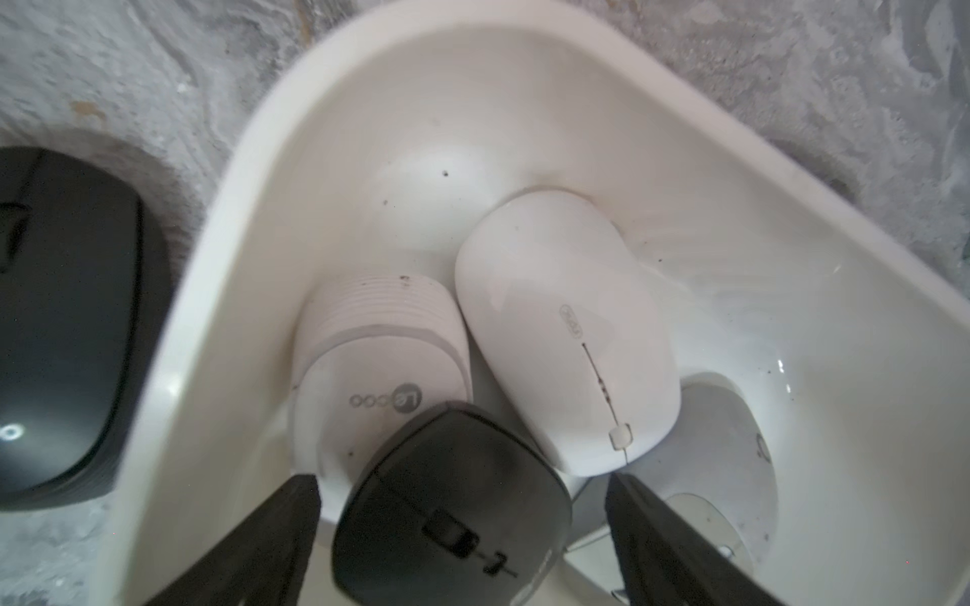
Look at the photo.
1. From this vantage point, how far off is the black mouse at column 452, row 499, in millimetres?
88 millimetres
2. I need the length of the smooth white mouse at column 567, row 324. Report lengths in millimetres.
96 millimetres
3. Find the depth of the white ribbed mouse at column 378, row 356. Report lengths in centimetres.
9.7 centimetres
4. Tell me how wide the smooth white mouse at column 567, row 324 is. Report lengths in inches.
2.4 inches
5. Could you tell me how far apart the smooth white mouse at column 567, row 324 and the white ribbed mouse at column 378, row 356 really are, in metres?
0.061 metres
